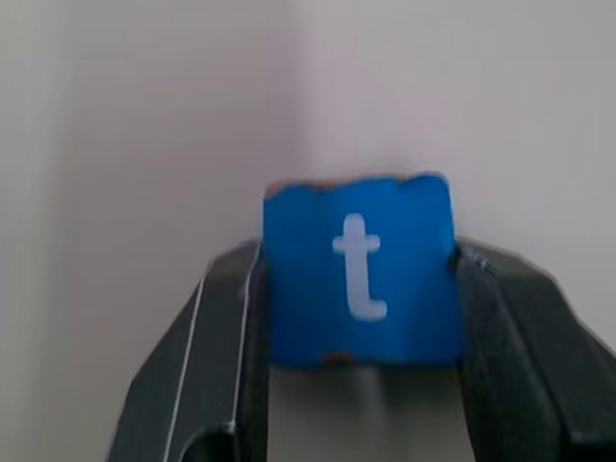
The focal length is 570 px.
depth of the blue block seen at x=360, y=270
0.096 meters
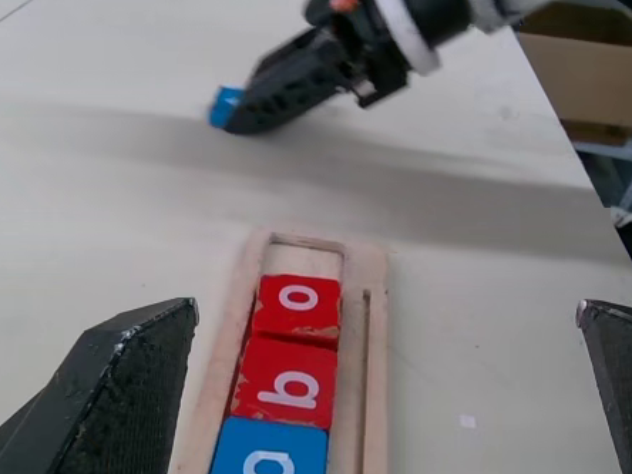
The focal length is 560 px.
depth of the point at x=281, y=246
0.247 meters
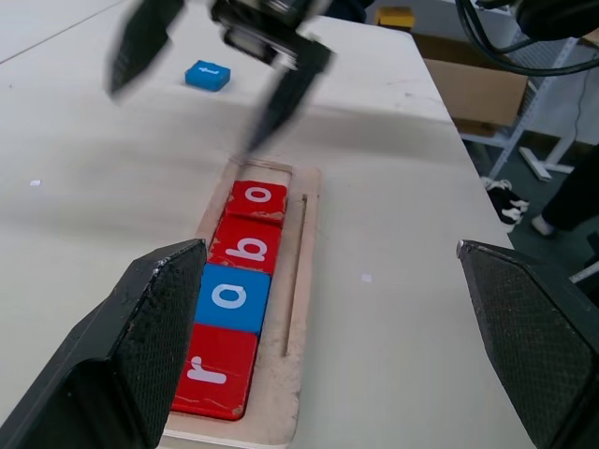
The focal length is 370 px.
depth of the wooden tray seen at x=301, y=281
0.180 meters
